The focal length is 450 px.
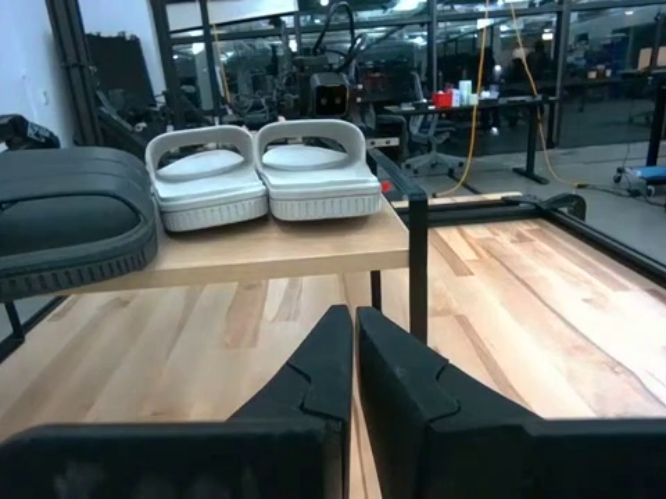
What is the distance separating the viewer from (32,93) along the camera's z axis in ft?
11.813

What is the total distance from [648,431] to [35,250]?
0.937 feet

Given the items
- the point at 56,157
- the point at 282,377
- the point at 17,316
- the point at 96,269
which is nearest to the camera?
the point at 282,377

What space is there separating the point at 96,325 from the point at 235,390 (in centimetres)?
23.2

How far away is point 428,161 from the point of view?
542.1cm

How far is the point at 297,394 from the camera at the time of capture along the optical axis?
0.212 feet

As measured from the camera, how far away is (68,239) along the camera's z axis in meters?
0.250

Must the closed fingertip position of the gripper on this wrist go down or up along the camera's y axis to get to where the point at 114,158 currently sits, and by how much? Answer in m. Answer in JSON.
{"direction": "up", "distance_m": 0.080}

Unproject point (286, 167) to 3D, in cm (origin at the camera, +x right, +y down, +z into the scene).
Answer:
(-3.7, -6.5, 35.7)

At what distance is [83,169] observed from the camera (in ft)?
0.907

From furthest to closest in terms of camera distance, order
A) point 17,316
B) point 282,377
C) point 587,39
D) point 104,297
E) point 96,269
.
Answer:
point 587,39
point 104,297
point 17,316
point 96,269
point 282,377

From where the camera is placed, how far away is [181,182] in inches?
13.51

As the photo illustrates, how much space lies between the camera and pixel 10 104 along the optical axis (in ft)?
11.661

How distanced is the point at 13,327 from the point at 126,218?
352 millimetres

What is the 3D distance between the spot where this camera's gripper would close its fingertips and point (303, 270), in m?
0.170

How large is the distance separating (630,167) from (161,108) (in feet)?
14.719

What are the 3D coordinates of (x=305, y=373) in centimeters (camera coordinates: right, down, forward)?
(-0.4, 2.0, 7.1)

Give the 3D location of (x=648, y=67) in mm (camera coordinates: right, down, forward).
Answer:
(2788, -1612, 4029)

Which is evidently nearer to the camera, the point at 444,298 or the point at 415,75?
the point at 444,298

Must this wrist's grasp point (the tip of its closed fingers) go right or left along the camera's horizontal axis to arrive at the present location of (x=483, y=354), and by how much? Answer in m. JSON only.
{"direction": "right", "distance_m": 0.132}

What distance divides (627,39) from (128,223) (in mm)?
5432

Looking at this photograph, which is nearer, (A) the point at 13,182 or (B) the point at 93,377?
(A) the point at 13,182

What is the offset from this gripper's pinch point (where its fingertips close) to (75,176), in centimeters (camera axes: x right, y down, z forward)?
(-16.2, -6.2, 15.6)

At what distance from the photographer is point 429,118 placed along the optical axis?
5128mm

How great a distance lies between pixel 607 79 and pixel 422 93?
178.9 centimetres

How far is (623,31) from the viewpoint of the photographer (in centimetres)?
436.9

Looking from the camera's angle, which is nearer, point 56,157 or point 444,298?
point 56,157
